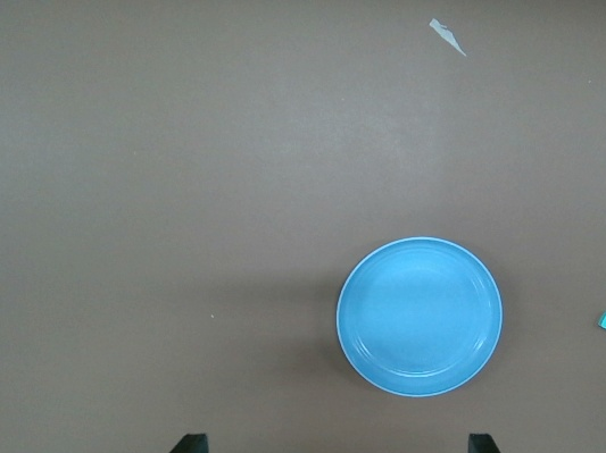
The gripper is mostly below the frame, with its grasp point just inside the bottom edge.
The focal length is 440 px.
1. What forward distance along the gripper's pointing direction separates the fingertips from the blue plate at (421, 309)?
Roughly 0.375 metres.
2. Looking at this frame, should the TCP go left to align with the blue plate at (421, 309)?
no
